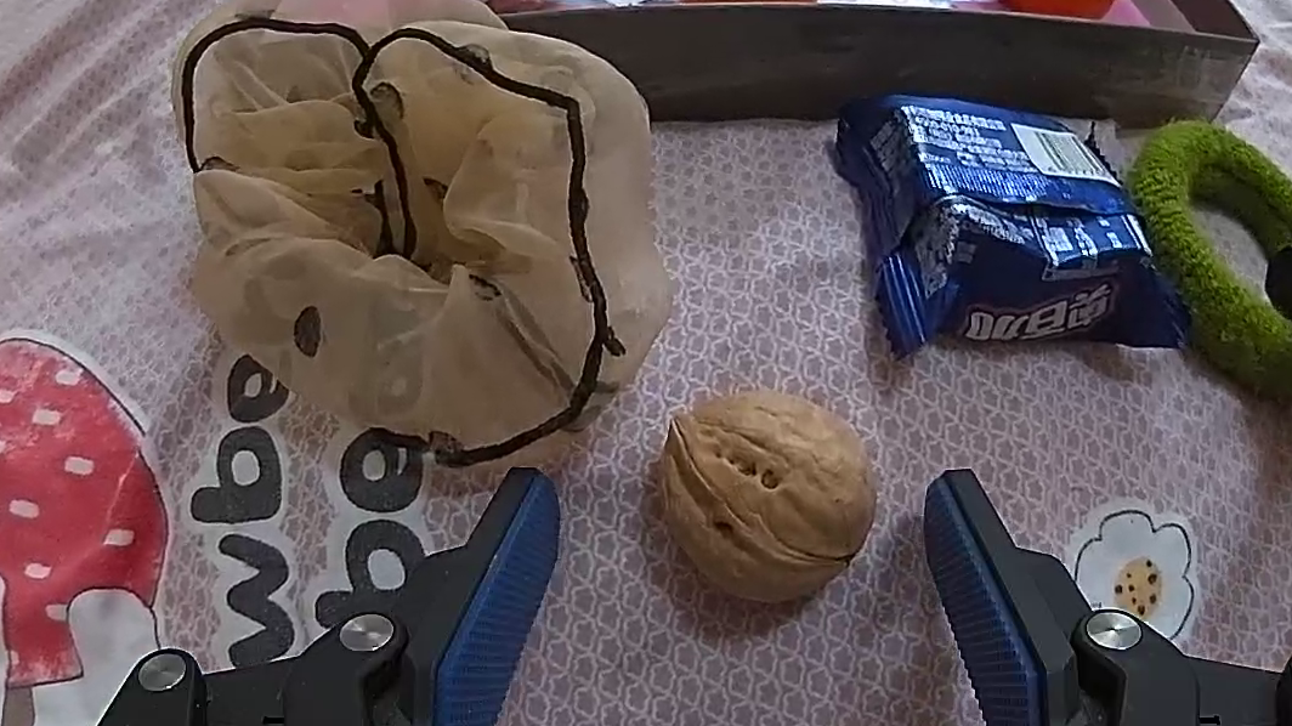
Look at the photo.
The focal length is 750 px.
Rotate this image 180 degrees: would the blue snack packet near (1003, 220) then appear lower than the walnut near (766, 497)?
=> yes
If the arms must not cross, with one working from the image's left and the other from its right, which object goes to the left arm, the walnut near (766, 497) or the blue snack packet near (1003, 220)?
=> the walnut
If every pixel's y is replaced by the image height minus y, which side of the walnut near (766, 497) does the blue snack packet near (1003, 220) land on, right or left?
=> right
